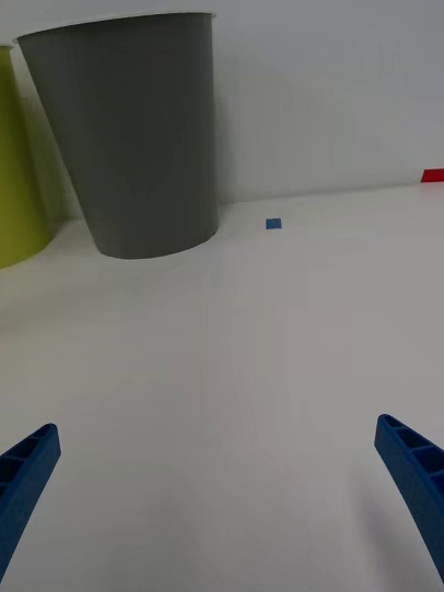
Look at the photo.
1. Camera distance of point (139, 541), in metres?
Point (139, 541) sits about 0.195 m away.
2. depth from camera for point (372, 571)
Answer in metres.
It's roughly 0.173 m from the lens.
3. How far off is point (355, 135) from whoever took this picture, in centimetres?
Close to 59.2 cm.
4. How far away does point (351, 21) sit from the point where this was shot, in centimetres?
That's 52.2 cm.
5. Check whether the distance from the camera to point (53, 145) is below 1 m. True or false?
true
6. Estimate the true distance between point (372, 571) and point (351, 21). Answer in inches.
They're about 22.6 in apart.
